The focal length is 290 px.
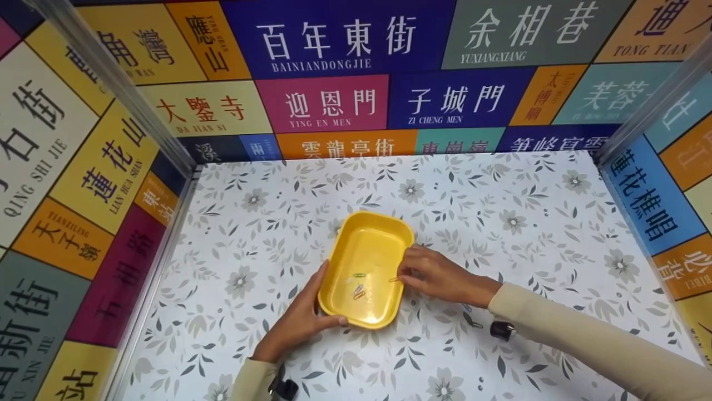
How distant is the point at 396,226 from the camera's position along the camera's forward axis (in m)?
0.658

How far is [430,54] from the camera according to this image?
0.601 metres

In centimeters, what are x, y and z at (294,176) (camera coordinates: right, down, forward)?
(-15.6, -8.0, 83.3)

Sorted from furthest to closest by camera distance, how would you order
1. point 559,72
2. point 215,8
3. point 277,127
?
1. point 277,127
2. point 559,72
3. point 215,8

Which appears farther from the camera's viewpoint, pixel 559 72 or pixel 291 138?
pixel 291 138

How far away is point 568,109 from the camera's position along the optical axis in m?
0.713

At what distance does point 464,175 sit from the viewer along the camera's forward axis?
80.1 cm

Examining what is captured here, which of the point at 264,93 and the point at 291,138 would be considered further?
the point at 291,138

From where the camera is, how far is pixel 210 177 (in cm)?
86.0

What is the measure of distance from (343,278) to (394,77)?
0.461 metres

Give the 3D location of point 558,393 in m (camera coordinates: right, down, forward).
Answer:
(0.378, 0.339, 0.528)

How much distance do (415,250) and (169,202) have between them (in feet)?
2.349

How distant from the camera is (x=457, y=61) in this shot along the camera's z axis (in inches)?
24.19

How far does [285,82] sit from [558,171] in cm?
74.2

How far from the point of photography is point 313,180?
824mm

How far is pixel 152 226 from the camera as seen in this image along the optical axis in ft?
2.590

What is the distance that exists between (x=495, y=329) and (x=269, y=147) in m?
0.706

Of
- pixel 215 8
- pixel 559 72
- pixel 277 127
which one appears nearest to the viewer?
pixel 215 8

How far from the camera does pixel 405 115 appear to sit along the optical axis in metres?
0.744

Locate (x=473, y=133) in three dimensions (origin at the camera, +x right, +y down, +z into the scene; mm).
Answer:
(337, -195, 794)

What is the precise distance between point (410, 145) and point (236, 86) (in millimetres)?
471

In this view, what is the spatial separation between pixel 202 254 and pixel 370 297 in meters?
0.427

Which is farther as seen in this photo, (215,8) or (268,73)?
(268,73)
